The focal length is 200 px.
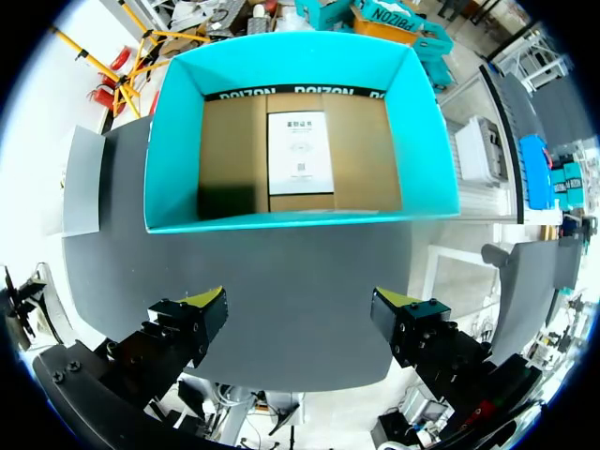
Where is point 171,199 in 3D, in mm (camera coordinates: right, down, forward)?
(-196, -36, 250)

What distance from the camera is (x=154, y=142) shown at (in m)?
0.20

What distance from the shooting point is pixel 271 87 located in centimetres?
31.6

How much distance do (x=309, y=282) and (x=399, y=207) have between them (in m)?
0.22

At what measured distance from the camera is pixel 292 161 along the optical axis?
1.137ft

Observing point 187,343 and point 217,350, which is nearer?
point 187,343

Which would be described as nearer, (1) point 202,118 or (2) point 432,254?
(1) point 202,118

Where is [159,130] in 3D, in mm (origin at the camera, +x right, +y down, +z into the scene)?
(-200, -130, 205)

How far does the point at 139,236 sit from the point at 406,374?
6.188 ft

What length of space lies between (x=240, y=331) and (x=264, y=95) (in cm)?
48.4

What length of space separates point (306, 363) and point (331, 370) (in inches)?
2.57

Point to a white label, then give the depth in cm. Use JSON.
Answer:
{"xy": [298, 155], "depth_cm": 34.6}

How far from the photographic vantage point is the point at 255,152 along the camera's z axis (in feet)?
1.14

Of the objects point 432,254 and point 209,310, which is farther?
point 432,254

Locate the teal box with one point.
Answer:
[281, 220]

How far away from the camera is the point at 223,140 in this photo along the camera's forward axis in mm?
344

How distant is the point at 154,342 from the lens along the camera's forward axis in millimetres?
49

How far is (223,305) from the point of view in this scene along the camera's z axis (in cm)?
10.7

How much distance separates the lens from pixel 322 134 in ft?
1.13
